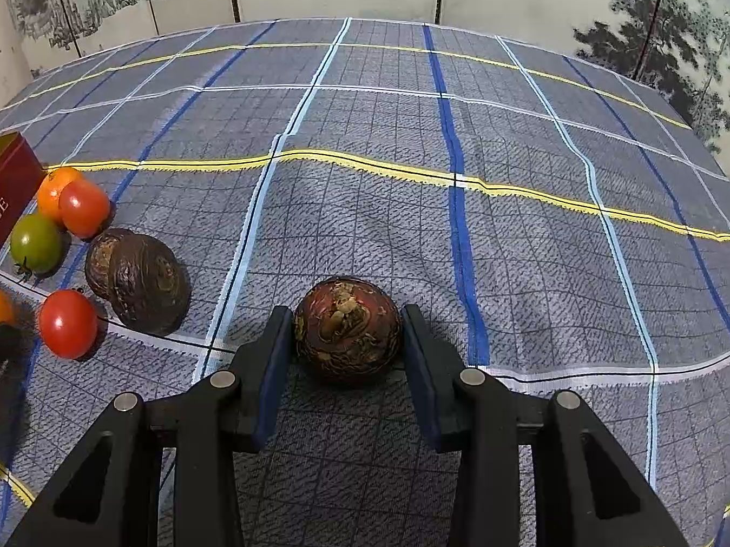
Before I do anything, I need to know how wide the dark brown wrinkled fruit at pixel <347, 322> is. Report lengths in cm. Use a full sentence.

The breadth of the dark brown wrinkled fruit at pixel <347, 322> is about 3.7 cm.

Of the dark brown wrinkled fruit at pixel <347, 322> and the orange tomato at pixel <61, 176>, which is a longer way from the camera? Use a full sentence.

Measured from the camera, the farther of the dark brown wrinkled fruit at pixel <347, 322> and the orange tomato at pixel <61, 176> is the orange tomato.

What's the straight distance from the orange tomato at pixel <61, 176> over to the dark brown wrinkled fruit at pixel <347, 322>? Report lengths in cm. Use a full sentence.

The orange tomato at pixel <61, 176> and the dark brown wrinkled fruit at pixel <347, 322> are 19.6 cm apart.

